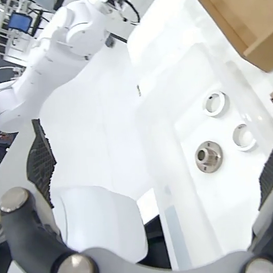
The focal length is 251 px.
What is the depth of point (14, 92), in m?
0.614
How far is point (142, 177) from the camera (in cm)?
172.1
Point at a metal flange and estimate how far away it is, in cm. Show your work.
Pixel: (209, 157)
Endpoints: (209, 141), (209, 173)
Apparent size = 173 - 141 = 32 px
Actual size ~ 5.5 cm
Depth = focal length * actual size / apparent size = 251 * 5.5 / 32 = 43.1 cm
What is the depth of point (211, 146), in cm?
44.3
